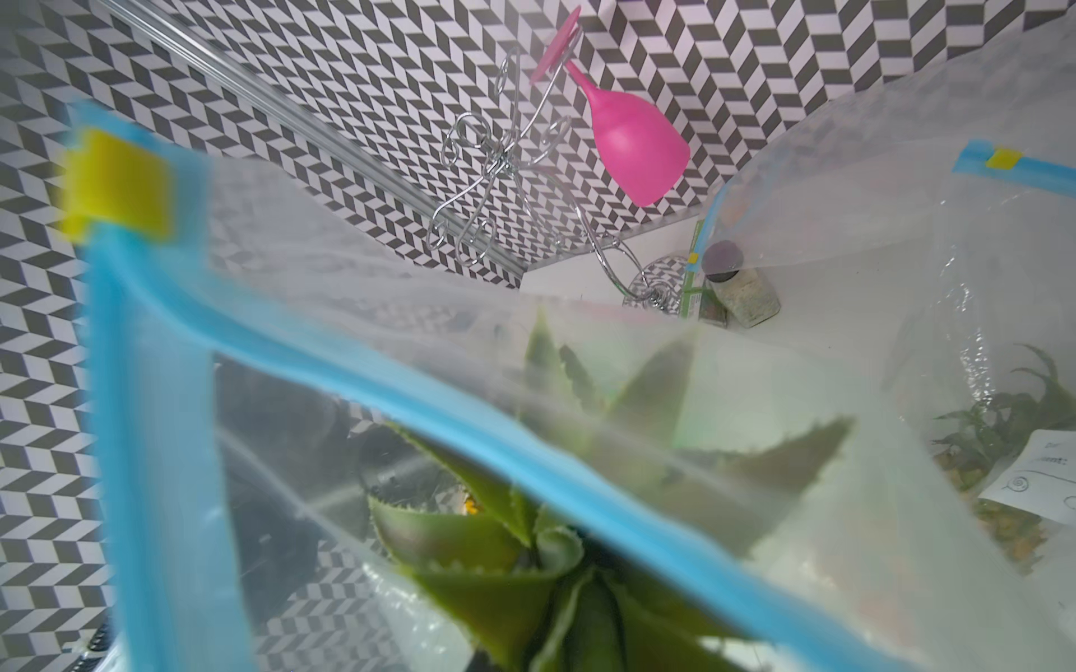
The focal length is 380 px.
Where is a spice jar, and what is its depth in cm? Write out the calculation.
Pixel: (745, 292)
Endpoints: (710, 246), (765, 319)
Size in pixels = √((765 - 710)² + (319 - 246)²) = 91 px
Actual size ≈ 11.2 cm
Depth = focal length × actual size / size in pixels = 380 × 11.2 / 91 = 46.8 cm
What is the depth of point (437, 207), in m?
0.826
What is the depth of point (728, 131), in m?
0.496
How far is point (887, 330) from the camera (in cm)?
36.4
